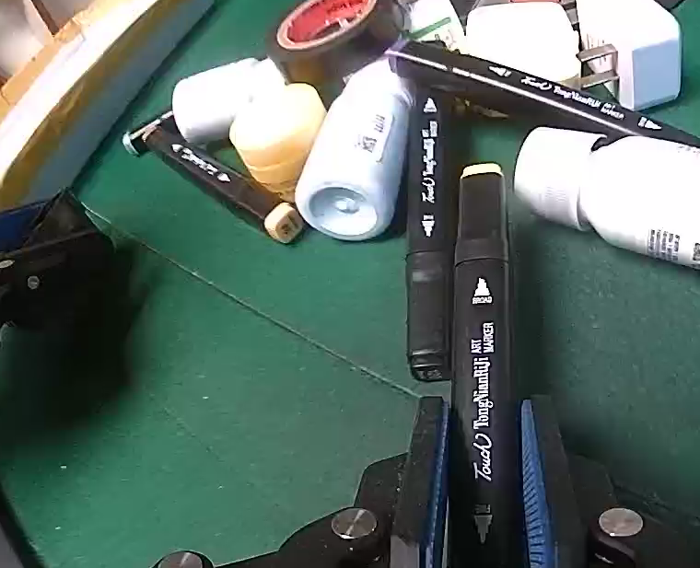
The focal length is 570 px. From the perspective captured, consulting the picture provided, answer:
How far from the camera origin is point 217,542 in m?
0.159

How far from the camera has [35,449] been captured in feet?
0.692

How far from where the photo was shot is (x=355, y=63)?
21.5 cm

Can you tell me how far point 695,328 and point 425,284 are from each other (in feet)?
0.262

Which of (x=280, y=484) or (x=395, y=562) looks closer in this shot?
(x=395, y=562)

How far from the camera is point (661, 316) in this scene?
0.480 feet

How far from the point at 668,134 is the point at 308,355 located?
13.7 cm

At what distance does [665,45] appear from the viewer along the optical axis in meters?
0.171

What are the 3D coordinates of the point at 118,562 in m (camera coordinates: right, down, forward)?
(-0.085, 0.094, 0.167)

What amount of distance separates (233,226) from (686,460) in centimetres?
19.3

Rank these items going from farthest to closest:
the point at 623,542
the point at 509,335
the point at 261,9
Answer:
the point at 261,9
the point at 509,335
the point at 623,542

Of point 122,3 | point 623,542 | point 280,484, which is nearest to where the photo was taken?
point 623,542

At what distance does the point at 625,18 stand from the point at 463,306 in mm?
138

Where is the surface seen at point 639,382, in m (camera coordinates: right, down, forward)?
(0.078, 0.028, 0.139)

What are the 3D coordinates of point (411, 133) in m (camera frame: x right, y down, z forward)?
(0.021, -0.053, 0.193)

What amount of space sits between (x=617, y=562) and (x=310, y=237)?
17.1 centimetres

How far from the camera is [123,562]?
0.547ft

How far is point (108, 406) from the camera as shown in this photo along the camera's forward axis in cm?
20.7

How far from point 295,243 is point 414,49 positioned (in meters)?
0.087

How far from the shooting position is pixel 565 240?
0.174 meters

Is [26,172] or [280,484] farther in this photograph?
[26,172]

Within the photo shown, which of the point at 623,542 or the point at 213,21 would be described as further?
the point at 213,21

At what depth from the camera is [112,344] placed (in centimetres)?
22.6
